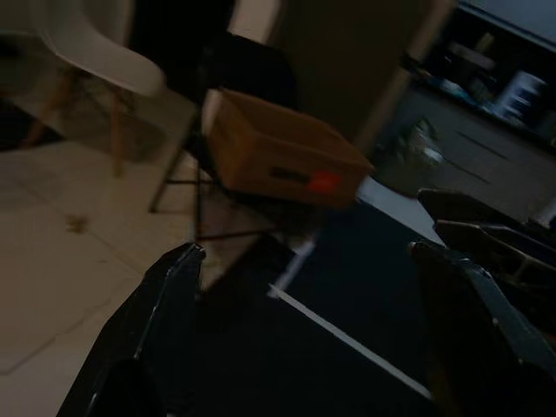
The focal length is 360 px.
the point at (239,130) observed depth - 91.3 cm.
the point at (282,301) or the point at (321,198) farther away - The point at (282,301).
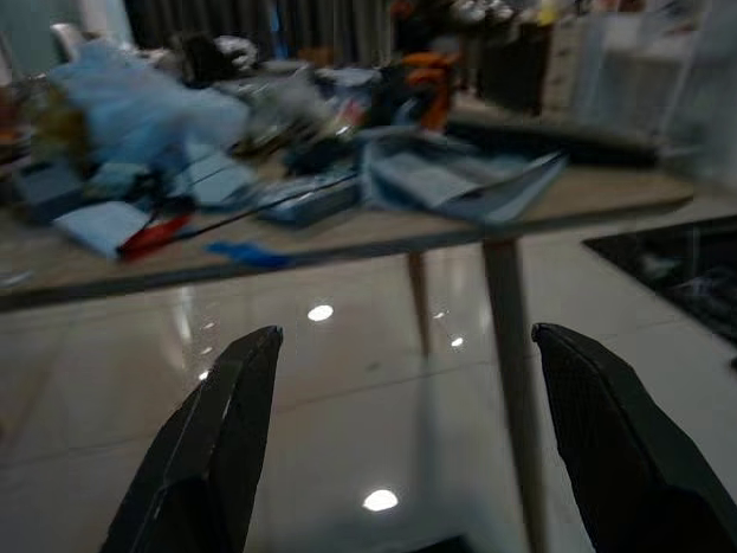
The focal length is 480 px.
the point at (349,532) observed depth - 86.7 cm.
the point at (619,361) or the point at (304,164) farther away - The point at (304,164).
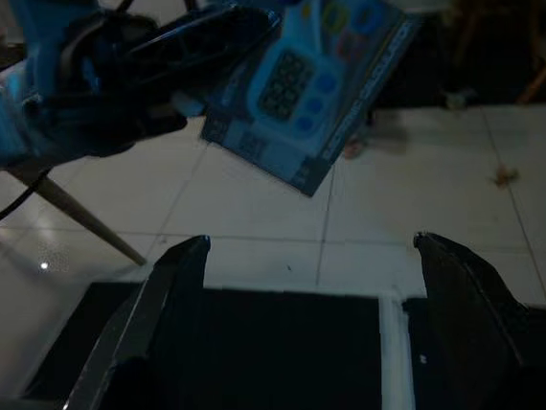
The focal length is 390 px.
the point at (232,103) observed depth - 17.4 cm.
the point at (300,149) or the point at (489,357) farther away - The point at (300,149).
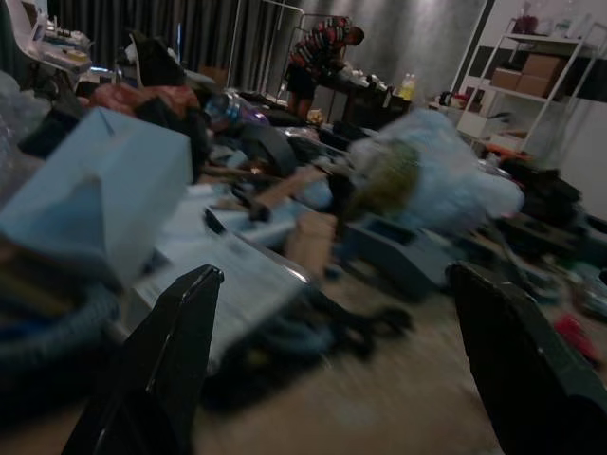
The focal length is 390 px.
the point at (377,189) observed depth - 40.0 cm.
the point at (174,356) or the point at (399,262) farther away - The point at (399,262).
